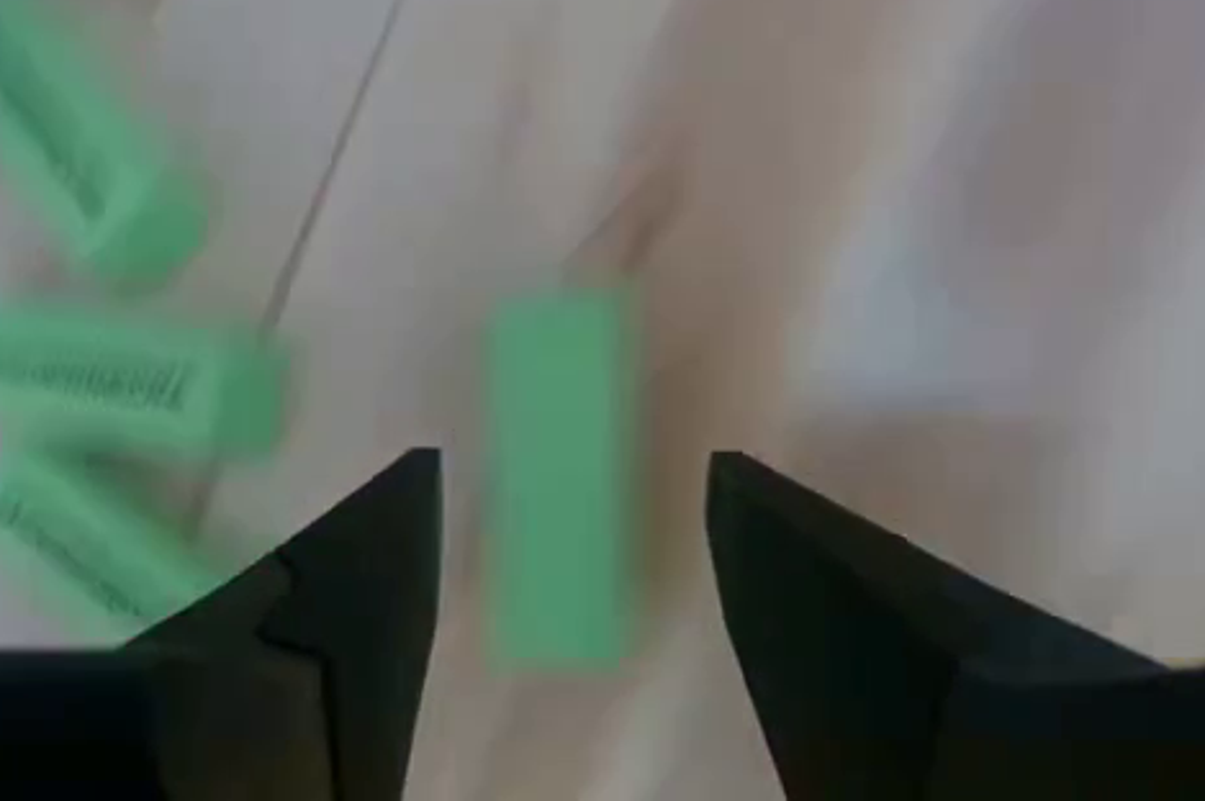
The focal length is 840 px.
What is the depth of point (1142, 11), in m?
0.124
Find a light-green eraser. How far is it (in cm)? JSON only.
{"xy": [14, 68], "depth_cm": 14.9}
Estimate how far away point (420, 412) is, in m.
0.142
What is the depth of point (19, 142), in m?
0.149
